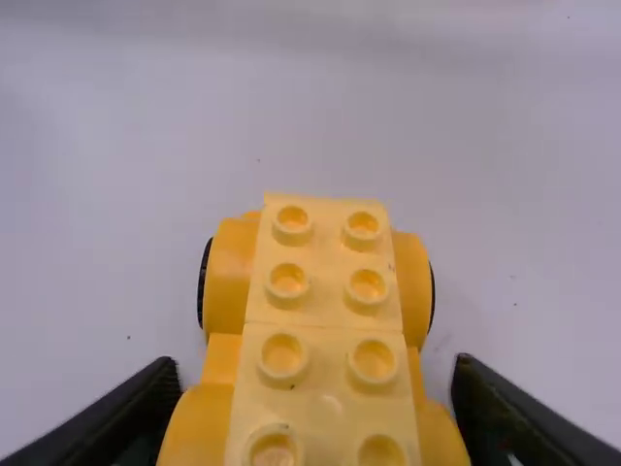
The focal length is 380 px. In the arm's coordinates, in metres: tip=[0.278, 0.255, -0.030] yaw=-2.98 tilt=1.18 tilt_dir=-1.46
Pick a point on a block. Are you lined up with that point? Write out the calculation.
Block: pixel (322, 398)
Going straight down, the gripper lands at: (314, 377)
Gap right in the picture ≈ -0.002 m
Gap up in the picture ≈ -0.015 m
Picture right, in the arm's axes = (cos(yaw), sin(yaw)) = (cos(-2.98), sin(-2.98)) = (-0.987, -0.161)
Picture up, in the arm's axes = (-sin(yaw), cos(yaw)) = (0.161, -0.987)
Move = gap right × picture right + gap up × picture up = -0.002 × (-0.987, -0.161) + (-0.015) × (0.161, -0.987) = (0.000, 0.015) m
New position = tip + move = (0.278, 0.255) + (0.000, 0.015) = (0.278, 0.270) m
Length of the move = √(0.000² + 0.015²) = 0.015 m
Lined up (within 0.02 m)? 0.015 < 0.02, so yes
